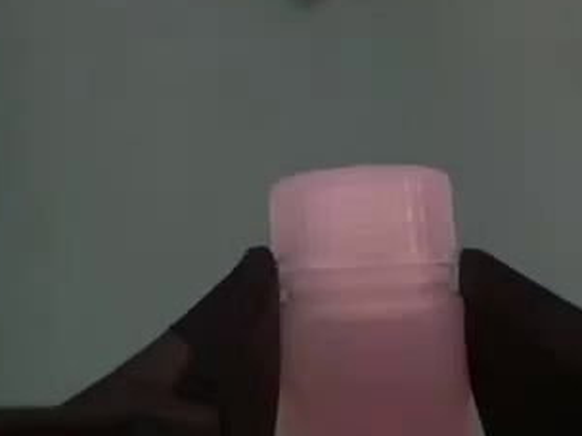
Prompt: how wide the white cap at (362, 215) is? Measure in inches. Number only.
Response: 0.6

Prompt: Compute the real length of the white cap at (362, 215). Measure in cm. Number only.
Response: 3.0

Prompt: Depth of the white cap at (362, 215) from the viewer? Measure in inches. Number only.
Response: 3.9

